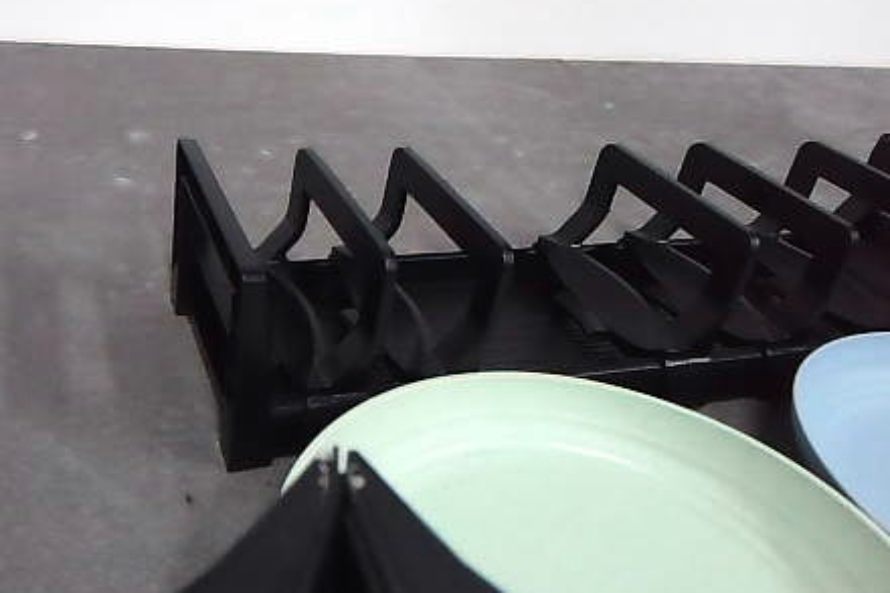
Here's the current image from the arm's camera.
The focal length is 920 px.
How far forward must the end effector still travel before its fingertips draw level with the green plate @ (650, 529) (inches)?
6 in
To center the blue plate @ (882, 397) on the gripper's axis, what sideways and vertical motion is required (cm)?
right: 24 cm, down: 11 cm
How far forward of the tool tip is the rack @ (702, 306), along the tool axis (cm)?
25 cm
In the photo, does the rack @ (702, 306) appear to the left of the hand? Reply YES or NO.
NO
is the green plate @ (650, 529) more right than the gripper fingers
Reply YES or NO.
YES
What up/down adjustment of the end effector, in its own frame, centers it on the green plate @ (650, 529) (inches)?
down: 5 in
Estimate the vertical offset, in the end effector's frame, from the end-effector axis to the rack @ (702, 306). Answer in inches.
down: 3 in
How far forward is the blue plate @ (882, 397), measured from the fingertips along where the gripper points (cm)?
25 cm
